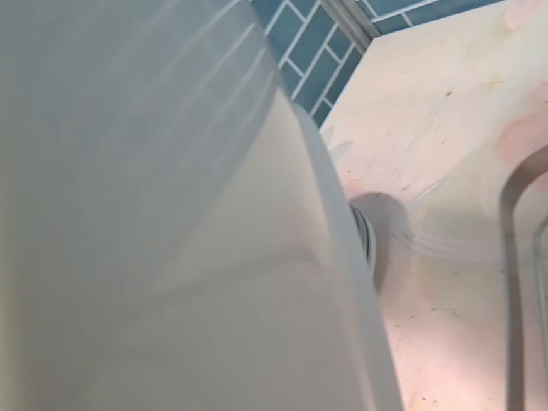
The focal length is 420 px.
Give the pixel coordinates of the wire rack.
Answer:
(511,354)

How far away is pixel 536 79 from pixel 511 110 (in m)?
0.034

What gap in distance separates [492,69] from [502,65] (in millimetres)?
11

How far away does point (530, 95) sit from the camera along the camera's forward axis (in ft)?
1.211

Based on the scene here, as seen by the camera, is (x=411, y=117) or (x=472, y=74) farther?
(x=411, y=117)

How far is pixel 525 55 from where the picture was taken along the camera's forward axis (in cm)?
40.5

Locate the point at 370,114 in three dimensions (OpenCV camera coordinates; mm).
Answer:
(139, -118, 614)

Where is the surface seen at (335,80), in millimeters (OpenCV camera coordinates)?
(115, -199, 789)

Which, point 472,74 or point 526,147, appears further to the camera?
point 472,74

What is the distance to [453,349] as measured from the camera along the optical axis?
0.956 feet

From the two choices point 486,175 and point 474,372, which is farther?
point 486,175

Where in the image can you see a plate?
(168, 321)

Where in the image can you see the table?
(457,367)

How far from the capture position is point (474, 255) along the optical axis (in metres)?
0.323

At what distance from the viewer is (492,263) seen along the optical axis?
0.995 feet

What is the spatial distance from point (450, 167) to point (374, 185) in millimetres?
114

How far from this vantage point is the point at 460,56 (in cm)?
50.0

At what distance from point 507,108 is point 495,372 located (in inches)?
9.70

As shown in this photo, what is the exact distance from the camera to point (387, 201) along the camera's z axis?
18.35 inches

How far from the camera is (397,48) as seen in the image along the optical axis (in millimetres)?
653
